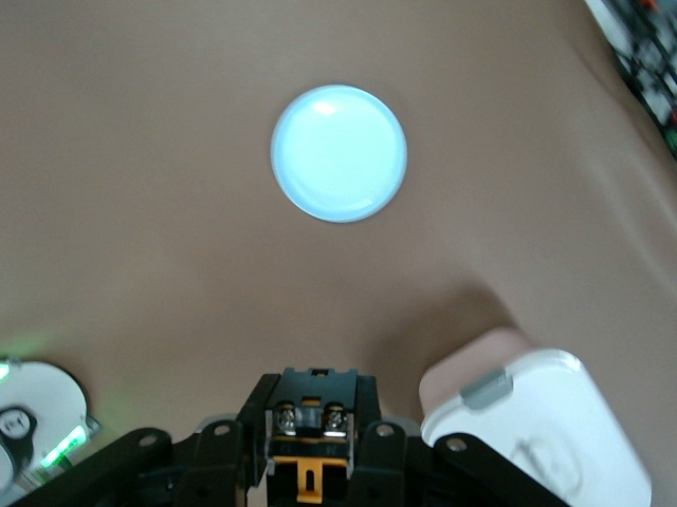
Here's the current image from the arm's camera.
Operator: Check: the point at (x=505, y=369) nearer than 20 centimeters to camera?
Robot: No.
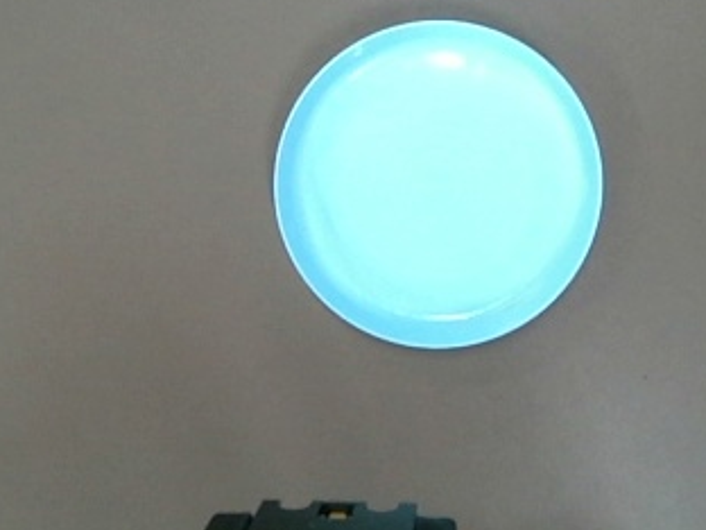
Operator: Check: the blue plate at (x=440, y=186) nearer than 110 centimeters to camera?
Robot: Yes.
